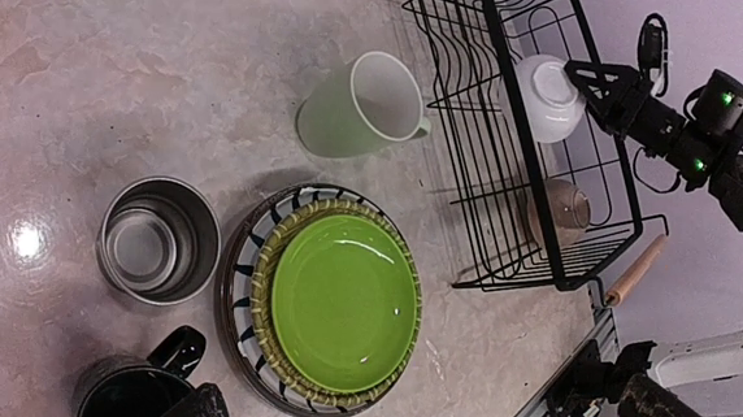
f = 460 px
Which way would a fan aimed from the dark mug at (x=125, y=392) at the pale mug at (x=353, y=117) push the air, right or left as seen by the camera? right
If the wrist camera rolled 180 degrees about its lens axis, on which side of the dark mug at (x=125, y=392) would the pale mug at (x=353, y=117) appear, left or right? left
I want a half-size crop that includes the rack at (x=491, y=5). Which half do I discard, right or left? left
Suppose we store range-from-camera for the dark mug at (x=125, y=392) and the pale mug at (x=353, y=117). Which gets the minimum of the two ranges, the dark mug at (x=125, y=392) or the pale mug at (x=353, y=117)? the dark mug
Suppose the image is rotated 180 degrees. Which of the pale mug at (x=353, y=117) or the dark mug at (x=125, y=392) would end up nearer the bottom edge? the pale mug
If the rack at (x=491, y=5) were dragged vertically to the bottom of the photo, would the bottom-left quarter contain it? no
